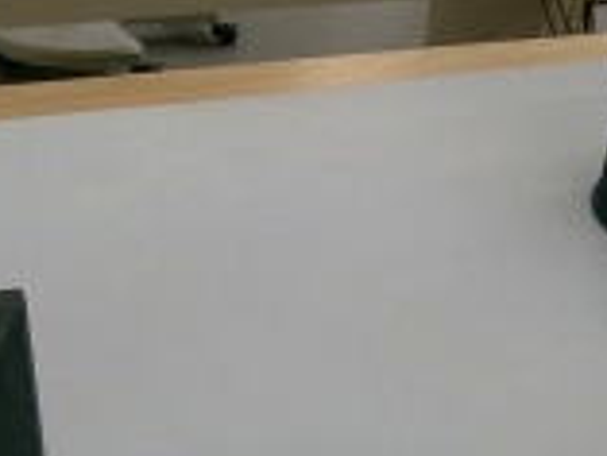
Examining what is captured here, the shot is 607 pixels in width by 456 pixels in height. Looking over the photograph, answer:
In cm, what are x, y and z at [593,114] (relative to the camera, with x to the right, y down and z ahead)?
(15.0, -5.9, 43.1)

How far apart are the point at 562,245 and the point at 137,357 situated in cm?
16.7

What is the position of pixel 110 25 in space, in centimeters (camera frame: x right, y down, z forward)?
(-44.8, -47.0, 199.8)

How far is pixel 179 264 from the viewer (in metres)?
0.31

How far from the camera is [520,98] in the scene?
0.45 metres

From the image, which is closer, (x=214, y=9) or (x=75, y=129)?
(x=75, y=129)

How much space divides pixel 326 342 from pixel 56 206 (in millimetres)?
134

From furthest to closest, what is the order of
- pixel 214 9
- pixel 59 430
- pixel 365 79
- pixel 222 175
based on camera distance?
pixel 214 9, pixel 365 79, pixel 222 175, pixel 59 430

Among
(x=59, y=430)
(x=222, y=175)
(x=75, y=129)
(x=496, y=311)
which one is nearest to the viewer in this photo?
(x=59, y=430)

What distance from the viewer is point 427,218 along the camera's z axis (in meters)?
0.34

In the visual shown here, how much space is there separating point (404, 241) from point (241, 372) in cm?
9.6

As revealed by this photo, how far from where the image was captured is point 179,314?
0.920 ft

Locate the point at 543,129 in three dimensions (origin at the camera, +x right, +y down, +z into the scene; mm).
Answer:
(119, -49, 414)

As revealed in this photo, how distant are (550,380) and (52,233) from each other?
0.19 meters

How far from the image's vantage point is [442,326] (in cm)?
27.7

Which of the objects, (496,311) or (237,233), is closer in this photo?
(496,311)

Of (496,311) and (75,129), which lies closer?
(496,311)

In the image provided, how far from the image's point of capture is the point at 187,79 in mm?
498

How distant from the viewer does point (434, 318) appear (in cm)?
28.0

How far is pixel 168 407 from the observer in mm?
242

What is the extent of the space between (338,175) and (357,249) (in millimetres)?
59

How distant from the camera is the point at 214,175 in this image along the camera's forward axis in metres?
0.36

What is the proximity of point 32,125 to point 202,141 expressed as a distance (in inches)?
3.17
